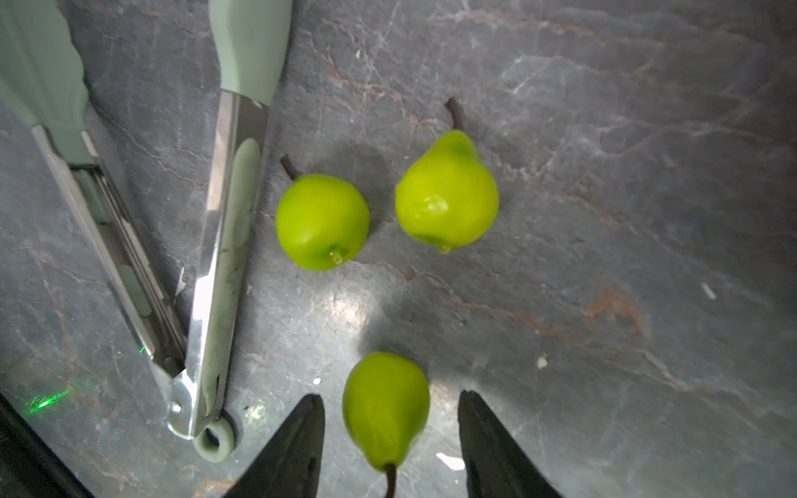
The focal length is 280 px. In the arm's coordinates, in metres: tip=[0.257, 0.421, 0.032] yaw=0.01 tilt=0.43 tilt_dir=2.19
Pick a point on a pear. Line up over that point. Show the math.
Pear: pixel (386, 391)
Spot straight below the gripper: (392, 407)
Error right in the image: about -0.001 m
Error up in the image: about 0.008 m
Image right, in the arm's axes = (cos(yaw), sin(yaw)) = (cos(0.01), sin(0.01)) = (1.000, 0.010)
Image up, in the arm's axes = (-sin(yaw), cos(yaw)) = (-0.010, 1.000)
Move = error right * image right + error up * image up = -0.001 * (1.000, 0.010) + 0.008 * (-0.010, 1.000) = (-0.001, 0.008) m
New position = tip + move = (0.257, 0.421) + (-0.001, 0.008) = (0.256, 0.429) m
Distance to move = sqrt((-0.001)^2 + 0.008^2) = 0.008 m
Lined up before moving (within 0.02 m)? 0.008 < 0.02, so yes
